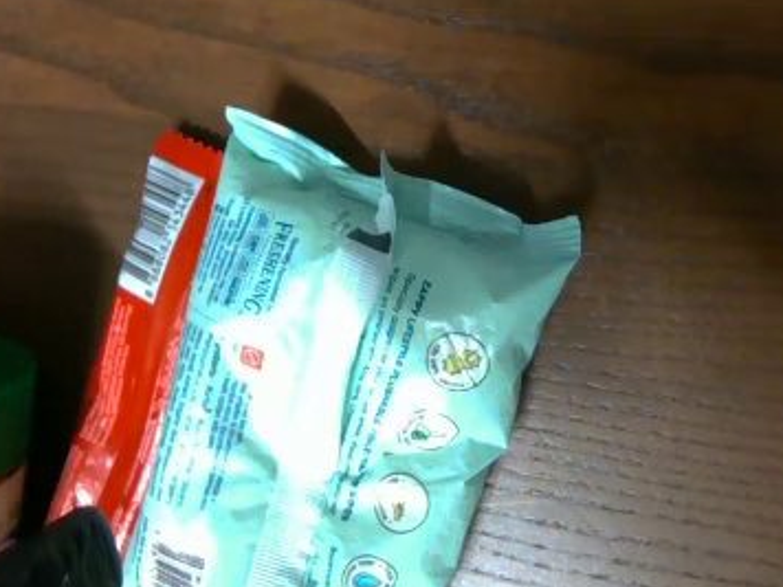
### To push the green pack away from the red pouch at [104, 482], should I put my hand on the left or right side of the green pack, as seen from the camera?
Left

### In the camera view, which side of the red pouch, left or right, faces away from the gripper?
Left

